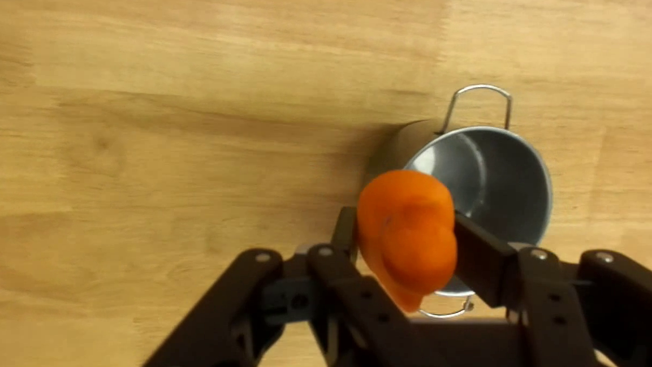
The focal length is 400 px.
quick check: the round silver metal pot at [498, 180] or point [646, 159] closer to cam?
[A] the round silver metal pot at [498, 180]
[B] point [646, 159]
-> [A]
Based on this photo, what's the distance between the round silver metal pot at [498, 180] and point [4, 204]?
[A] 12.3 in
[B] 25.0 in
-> [A]
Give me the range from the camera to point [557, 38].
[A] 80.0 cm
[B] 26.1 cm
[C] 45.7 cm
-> [B]
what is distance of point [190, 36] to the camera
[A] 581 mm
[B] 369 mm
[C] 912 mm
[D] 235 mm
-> [D]
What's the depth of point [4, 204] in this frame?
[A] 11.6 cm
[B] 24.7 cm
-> [B]
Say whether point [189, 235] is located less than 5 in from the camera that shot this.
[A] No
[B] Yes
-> [A]
